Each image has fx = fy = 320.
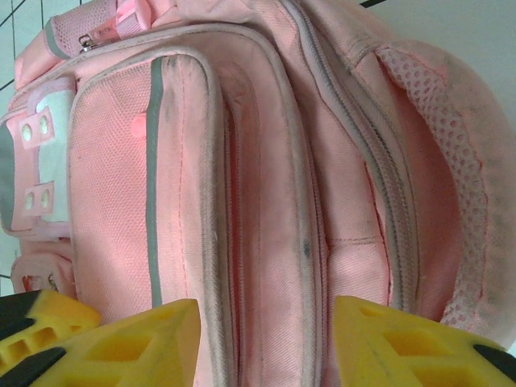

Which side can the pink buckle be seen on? left
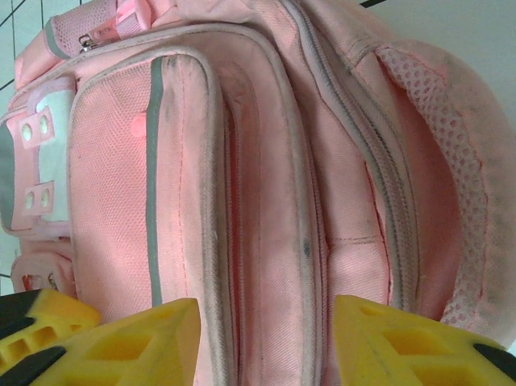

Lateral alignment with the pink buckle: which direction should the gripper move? left
